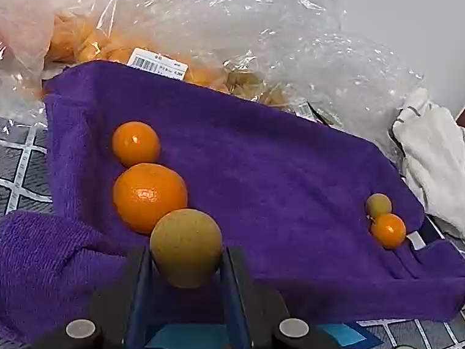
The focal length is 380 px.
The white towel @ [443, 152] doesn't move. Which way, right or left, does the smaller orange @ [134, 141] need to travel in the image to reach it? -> right
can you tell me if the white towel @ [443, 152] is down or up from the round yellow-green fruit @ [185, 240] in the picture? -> up
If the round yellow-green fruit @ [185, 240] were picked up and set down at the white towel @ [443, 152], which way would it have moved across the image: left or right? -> right
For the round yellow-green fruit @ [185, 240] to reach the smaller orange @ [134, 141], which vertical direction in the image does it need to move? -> up
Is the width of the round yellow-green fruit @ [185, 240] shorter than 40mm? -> yep
